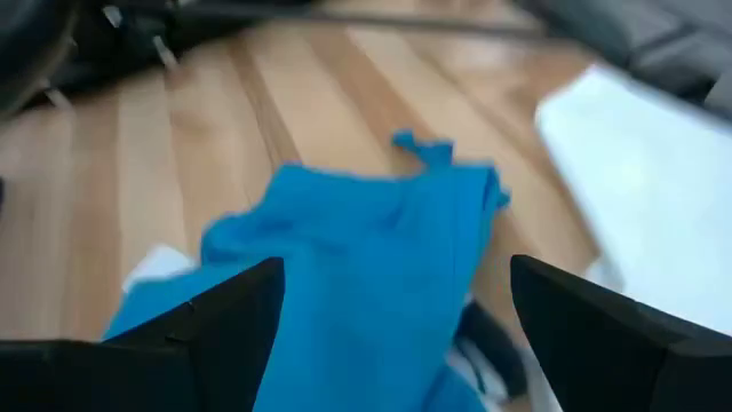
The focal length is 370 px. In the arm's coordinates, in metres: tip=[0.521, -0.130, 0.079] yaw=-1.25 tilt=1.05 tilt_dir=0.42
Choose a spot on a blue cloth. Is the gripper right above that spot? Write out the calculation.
Blue cloth: at (356, 263)
Spot straight below the gripper: (421, 354)
Offset right in the picture ≈ -0.029 m
Offset up in the picture ≈ 0.046 m
Picture right, in the arm's axes = (cos(yaw), sin(yaw)) = (cos(-1.25), sin(-1.25)) = (0.315, -0.949)
Picture up, in the arm's axes = (-sin(yaw), cos(yaw)) = (0.949, 0.315)
Move = offset right × picture right + offset up × picture up = -0.029 × (0.315, -0.949) + 0.046 × (0.949, 0.315) = (0.035, 0.042) m
Goal = tip + move = (0.521, -0.130) + (0.035, 0.042) = (0.556, -0.088) m
Length of the move = √(0.035² + 0.042²) = 0.055 m
Lined up (within 0.02 m)? 0.055 ≥ 0.02, so no
